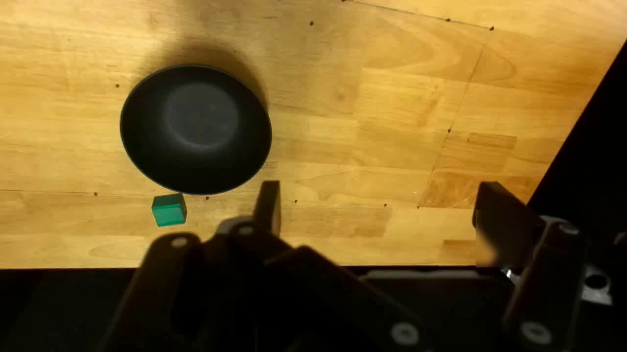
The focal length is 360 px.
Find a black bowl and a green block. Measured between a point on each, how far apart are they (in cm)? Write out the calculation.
Black bowl: at (196, 129), depth ≈ 48.6 cm
Green block: at (168, 210), depth ≈ 52.5 cm
Offset in the image plane ≈ 12.5 cm
Depth offset = 52.5 − 48.6 = 3.9 cm
Straight-line distance = √(offset in the image plane² + depth offset²) = √(12.5² + 3.9²) = 13.1 cm
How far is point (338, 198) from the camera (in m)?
0.596
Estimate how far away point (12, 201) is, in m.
0.509
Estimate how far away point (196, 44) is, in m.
0.437
